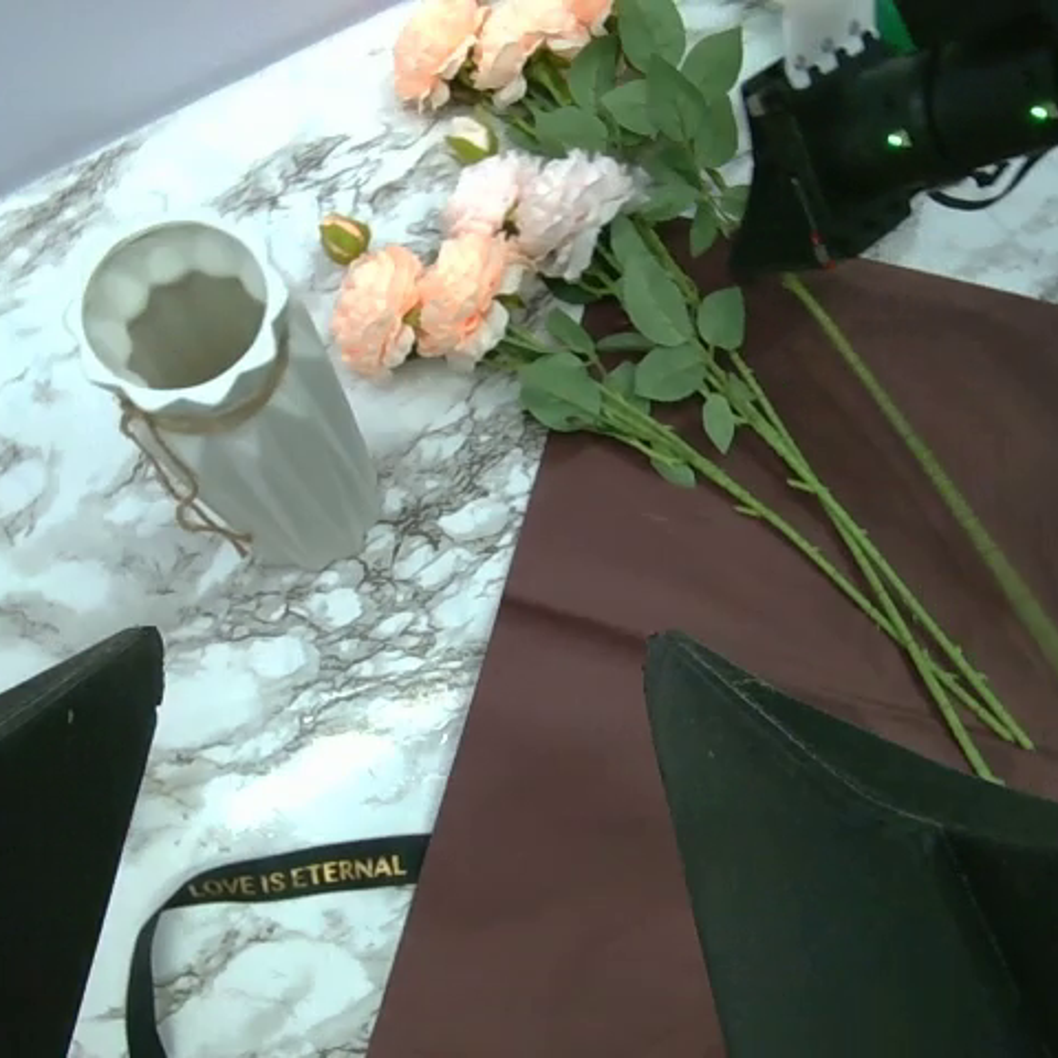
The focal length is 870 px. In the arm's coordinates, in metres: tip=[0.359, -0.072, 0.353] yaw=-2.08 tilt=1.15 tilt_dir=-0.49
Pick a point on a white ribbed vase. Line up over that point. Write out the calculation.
White ribbed vase: at (197, 331)
Spot straight below the gripper: (449, 743)
Offset right in the image ≈ -0.085 m
Offset up in the image ≈ 0.136 m
Image right, in the arm's axes = (cos(yaw), sin(yaw)) = (cos(-2.08), sin(-2.08)) = (-0.487, -0.873)
Image up, in the arm's axes = (-sin(yaw), cos(yaw)) = (0.873, -0.487)
Move = offset right × image right + offset up × image up = -0.085 × (-0.487, -0.873) + 0.136 × (0.873, -0.487) = (0.160, 0.008) m
Goal = tip + move = (0.359, -0.072) + (0.160, 0.008) = (0.519, -0.064) m
Length of the move = √(0.160² + 0.008²) = 0.160 m
Already lined up (within 0.02 m)? 0.160 ≥ 0.02, so no
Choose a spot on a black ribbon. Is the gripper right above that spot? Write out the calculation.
Black ribbon: at (378, 860)
Spot straight below the gripper: (449, 743)
Offset right in the image ≈ -0.037 m
Offset up in the image ≈ -0.061 m
Image right, in the arm's axes = (cos(yaw), sin(yaw)) = (cos(-2.08), sin(-2.08)) = (-0.487, -0.873)
Image up, in the arm's axes = (-sin(yaw), cos(yaw)) = (0.873, -0.487)
Move = offset right × image right + offset up × image up = -0.037 × (-0.487, -0.873) + (-0.061) × (0.873, -0.487) = (-0.035, 0.062) m
Goal = tip + move = (0.359, -0.072) + (-0.035, 0.062) = (0.324, -0.010) m
Length of the move = √((-0.035)² + 0.062²) = 0.071 m
Lined up (within 0.02 m)? 0.071 ≥ 0.02, so no
